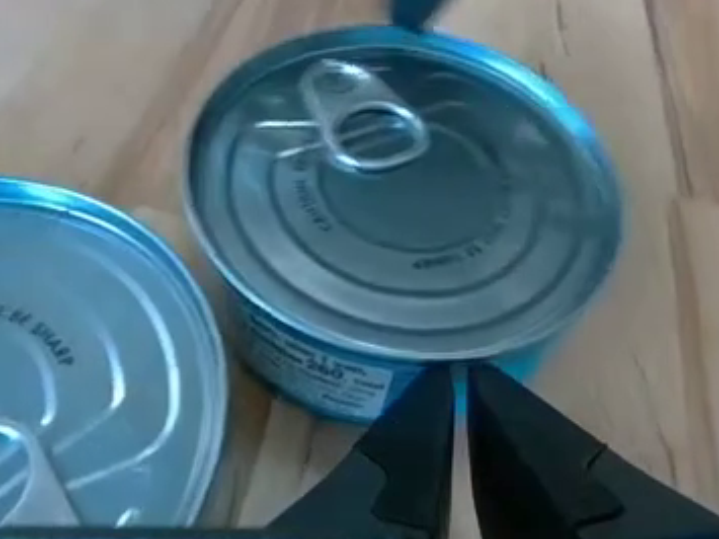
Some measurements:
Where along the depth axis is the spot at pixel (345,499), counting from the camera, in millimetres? 62 millimetres from the camera.
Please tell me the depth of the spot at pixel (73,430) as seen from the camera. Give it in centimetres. Somewhere near 9.4 centimetres.
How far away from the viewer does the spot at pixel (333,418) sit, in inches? Maybe 5.1 inches.
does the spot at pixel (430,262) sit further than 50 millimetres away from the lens Yes.
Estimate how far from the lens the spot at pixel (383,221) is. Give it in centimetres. Close to 11.9 centimetres.
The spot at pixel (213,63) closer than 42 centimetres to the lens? Yes.
